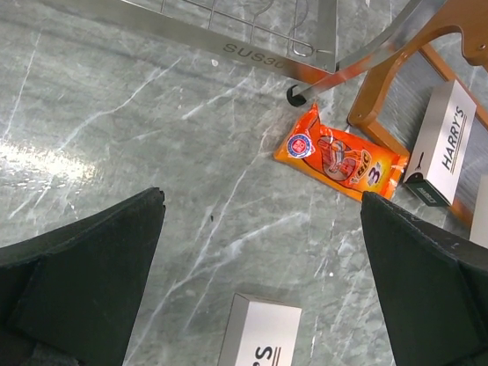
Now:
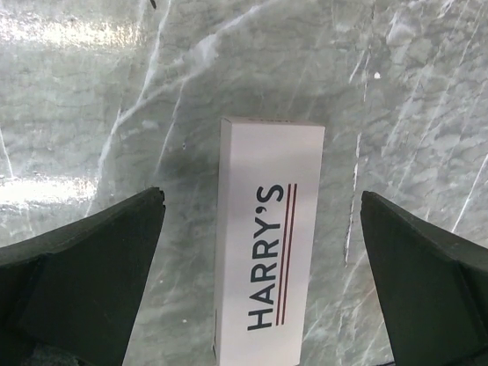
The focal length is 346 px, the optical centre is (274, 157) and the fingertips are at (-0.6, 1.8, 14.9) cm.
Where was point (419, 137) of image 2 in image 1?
[356, 320]
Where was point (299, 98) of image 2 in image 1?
[283, 285]
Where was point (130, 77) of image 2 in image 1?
[187, 260]
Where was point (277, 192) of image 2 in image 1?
[268, 352]
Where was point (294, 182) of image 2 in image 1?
[279, 346]
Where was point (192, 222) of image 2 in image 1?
out of view
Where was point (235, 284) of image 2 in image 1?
out of view
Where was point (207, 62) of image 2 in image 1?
[233, 255]
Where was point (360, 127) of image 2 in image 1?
[318, 308]
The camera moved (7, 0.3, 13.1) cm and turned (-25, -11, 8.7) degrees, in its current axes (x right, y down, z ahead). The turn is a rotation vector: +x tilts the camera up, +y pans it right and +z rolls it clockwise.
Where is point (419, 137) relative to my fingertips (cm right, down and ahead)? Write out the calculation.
Match in image 1: (356, 320)
Lens distortion: small
With the camera's turn undone = (356, 320) rotated by (25, 11, -8.7) degrees = (432, 145)
Shift in x = 432 - 419 = 13 px
Pixels from centre = 432 - 274 = 158 px
Depth = (focal length · move right - pixels from centre · move ahead) / shift = (346 · 7 - 158 · 13.1) / 13 = (2422 - 2069.8) / 13 = 352.2 / 13 = 27.1 cm
Right of the camera = (x - centre x) · depth / focal length = (419 - 274) · 27.1 / 346 = 11.4 cm
Down from the camera = (y - centre y) · depth / focal length = (137 - 157) · 27.1 / 346 = -1.6 cm
Offset = (right, down, depth) - fingertips = (11.4, -1.6, 27.1) - (-0.6, 1.8, 14.9) = (12.0, -3.4, 12.2) cm
Between the fingers? no
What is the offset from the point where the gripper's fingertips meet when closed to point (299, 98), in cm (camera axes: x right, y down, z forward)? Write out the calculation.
Match in image 1: (283, 285)
Lens distortion: small
With the camera's turn undone = (283, 285) rotated by (25, 11, -8.7) degrees = (356, 122)
Shift in x = 356 - 299 = 57 px
Pixels from centre = 356 - 274 = 82 px
Depth = (focal length · move right - pixels from centre · move ahead) / shift = (346 · 7 - 82 · 13.1) / 57 = (2422 - 1074.2) / 57 = 1347.8 / 57 = 23.6 cm
Right of the camera = (x - centre x) · depth / focal length = (299 - 274) · 23.6 / 346 = 1.7 cm
Down from the camera = (y - centre y) · depth / focal length = (98 - 157) · 23.6 / 346 = -4.0 cm
Offset = (right, down, depth) - fingertips = (1.7, -4.0, 23.6) - (-0.6, 1.8, 14.9) = (2.3, -5.8, 8.7) cm
Between the fingers? no
